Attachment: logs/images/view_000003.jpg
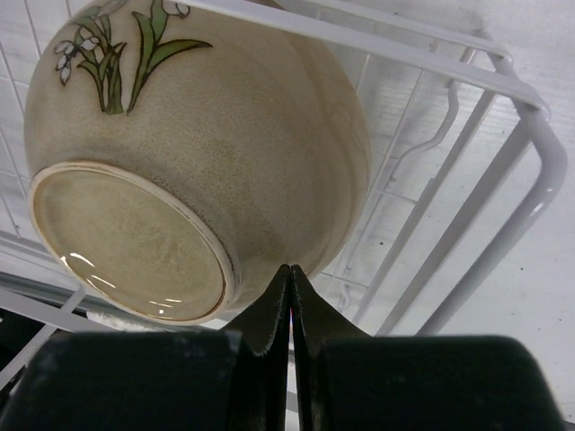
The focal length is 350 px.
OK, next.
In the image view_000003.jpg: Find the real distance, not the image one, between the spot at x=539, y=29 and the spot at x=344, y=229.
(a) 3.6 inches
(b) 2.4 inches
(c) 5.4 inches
c
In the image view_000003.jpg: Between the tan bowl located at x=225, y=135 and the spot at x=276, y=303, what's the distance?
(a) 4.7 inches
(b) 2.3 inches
b
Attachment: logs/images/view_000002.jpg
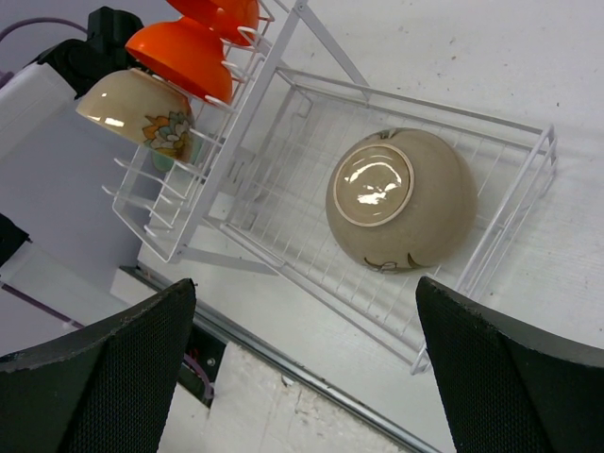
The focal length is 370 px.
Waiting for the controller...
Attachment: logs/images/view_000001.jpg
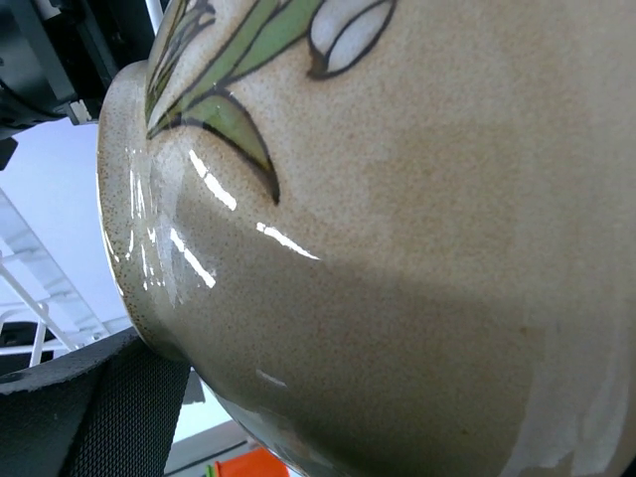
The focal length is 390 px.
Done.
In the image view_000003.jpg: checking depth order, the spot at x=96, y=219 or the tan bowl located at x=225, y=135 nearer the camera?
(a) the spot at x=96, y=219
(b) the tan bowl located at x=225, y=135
b
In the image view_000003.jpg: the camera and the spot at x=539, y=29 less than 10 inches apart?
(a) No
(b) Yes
b
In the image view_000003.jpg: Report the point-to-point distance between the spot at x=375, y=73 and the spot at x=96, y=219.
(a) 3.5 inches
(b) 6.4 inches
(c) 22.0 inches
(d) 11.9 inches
b
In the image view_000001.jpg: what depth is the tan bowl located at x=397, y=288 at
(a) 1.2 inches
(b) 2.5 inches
b
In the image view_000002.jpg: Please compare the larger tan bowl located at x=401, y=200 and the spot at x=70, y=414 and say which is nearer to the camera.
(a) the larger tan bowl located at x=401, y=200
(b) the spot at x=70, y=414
b
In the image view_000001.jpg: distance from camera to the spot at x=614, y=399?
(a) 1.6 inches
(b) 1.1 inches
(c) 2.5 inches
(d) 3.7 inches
c
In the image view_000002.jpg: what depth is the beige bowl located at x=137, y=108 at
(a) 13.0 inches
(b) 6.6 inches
a
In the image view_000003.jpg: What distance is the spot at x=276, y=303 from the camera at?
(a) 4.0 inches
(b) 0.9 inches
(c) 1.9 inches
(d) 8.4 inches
a
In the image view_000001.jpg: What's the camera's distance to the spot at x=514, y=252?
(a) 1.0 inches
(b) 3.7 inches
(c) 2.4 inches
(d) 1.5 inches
c
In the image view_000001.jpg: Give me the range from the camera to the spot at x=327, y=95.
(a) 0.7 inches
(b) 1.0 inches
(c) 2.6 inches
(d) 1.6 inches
c
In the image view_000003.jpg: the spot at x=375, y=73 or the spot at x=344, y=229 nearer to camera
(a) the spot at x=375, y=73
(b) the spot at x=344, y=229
b
